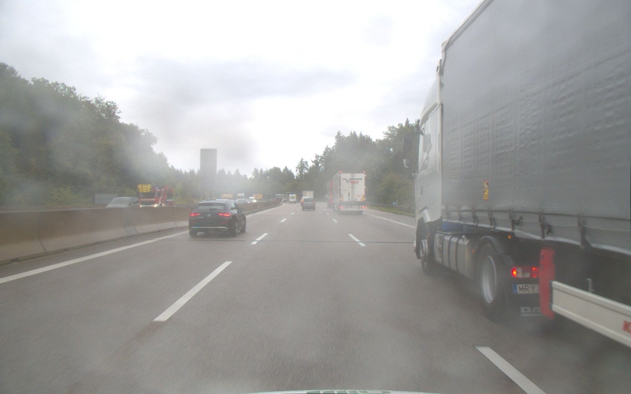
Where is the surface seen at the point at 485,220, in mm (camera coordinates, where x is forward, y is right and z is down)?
(6820, 2117, 328)

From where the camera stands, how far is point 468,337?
5720 millimetres

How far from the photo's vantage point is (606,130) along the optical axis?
4077 mm

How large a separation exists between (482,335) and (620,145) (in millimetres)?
2543

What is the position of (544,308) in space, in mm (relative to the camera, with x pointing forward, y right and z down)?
(5388, 2267, 1107)

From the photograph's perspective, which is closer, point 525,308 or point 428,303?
point 525,308

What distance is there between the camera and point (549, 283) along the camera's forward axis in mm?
5362

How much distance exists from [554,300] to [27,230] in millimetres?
11261

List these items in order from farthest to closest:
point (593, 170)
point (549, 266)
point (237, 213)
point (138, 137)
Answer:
point (138, 137) > point (237, 213) > point (549, 266) > point (593, 170)

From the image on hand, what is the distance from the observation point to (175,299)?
7896 millimetres

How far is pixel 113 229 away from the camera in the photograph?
677 inches

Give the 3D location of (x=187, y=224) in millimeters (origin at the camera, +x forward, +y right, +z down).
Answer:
(18367, -4601, 1021)

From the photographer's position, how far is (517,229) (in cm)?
553

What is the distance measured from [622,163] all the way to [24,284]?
29.8ft

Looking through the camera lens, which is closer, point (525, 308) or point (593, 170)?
point (593, 170)

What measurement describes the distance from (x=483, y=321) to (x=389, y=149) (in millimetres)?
45089

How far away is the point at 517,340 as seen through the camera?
5.54 metres

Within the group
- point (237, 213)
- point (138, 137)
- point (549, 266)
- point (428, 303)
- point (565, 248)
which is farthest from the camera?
point (138, 137)

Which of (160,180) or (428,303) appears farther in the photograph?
(160,180)

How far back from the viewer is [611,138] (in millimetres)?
3591

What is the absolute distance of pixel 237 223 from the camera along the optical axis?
61.2ft

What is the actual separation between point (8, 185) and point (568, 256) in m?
65.6

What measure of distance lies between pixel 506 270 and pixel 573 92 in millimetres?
1764
